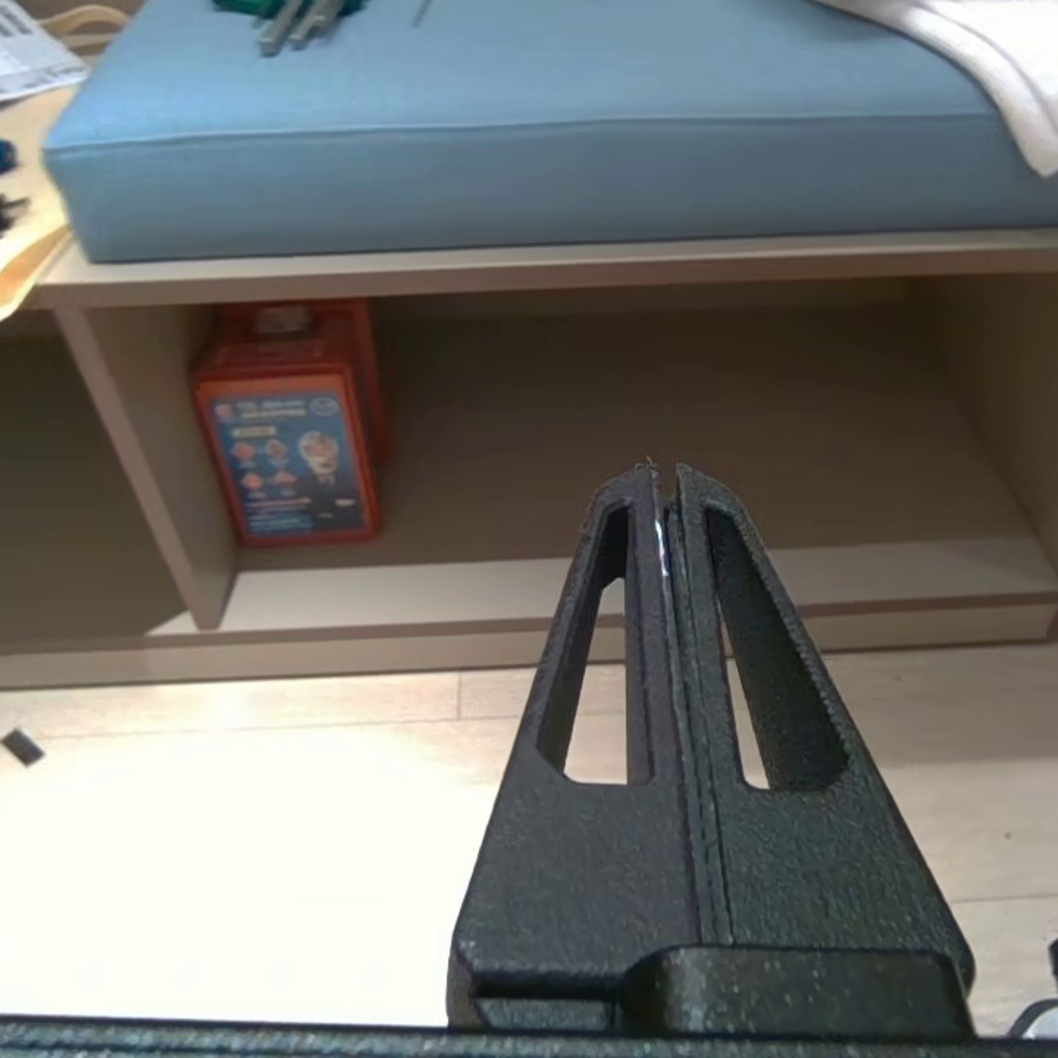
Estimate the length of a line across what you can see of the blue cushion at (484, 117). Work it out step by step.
True size ≈ 57.8 cm
Opposite edges: (51, 134), (986, 98)
Size in the image = √((986 - 51)² + (134 - 98)²) = 936 px
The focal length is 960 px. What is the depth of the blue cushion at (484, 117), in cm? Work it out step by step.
Depth = focal length · true size / size in the image = 960 · 57.8 / 936 = 59.3 cm
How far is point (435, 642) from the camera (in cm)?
87.7
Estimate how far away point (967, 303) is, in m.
1.043
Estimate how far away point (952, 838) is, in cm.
79.0
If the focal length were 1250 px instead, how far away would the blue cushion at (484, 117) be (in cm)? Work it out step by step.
Depth = focal length · true size / size in the image = 1250 · 57.8 / 936 = 77.2 cm
